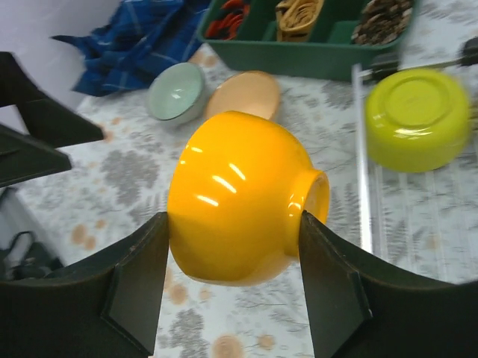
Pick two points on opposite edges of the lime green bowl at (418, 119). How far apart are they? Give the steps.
Physical size ≈ 10.4 cm
Opposite edges: (417, 68), (417, 172)
Size in the image = 172 − 68 = 104 px
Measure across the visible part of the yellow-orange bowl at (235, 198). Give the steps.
Physical size ≈ 8.9 cm
Opposite edges: (222, 284), (273, 123)
Size in the image = √((273 − 222)² + (284 − 123)²) = 169 px
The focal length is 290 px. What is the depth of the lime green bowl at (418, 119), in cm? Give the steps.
Distance from the camera = focal length × physical size / size in the image = 290 × 10.4 / 104 = 29.0 cm
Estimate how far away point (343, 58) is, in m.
0.365
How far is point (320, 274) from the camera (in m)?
0.105
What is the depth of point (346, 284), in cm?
8.1
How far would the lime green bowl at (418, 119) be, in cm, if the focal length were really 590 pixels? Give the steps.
Distance from the camera = focal length × physical size / size in the image = 590 × 10.4 / 104 = 59.0 cm
